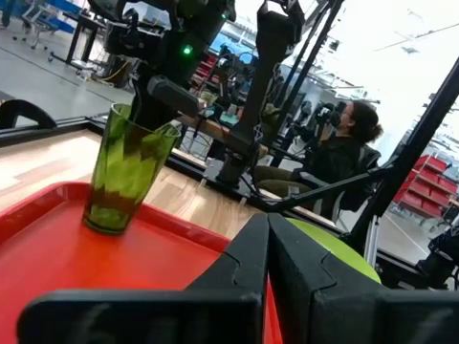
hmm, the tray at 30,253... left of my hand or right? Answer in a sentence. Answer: To bring the tool in line with the tray at 30,253, nudge it left.
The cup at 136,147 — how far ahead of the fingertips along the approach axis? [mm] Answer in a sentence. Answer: The approach depth from the fingertips to the cup at 136,147 is about 256 mm.
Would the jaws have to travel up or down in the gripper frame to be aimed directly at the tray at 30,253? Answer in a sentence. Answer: In gripper coordinates, pointing straight at the tray at 30,253 requires the gripper to move down.
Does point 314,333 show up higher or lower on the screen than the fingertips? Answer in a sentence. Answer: In the image, point 314,333 appears lower than the fingertips.
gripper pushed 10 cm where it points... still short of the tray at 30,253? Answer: yes
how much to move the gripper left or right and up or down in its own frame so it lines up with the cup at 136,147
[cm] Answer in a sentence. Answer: The in-plane displacement from the gripper axis to the cup at 136,147 amounts to 13.5 cm to the left and 3.9 cm down.
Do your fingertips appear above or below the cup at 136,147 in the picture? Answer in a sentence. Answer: The fingertips appear below the cup at 136,147 in the picture.
